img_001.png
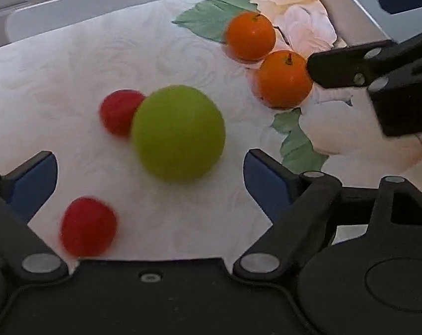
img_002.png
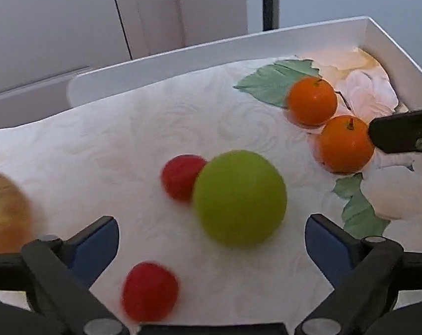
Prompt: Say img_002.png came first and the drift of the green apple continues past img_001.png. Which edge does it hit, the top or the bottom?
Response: the top

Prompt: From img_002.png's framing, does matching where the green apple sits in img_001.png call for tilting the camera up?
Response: no

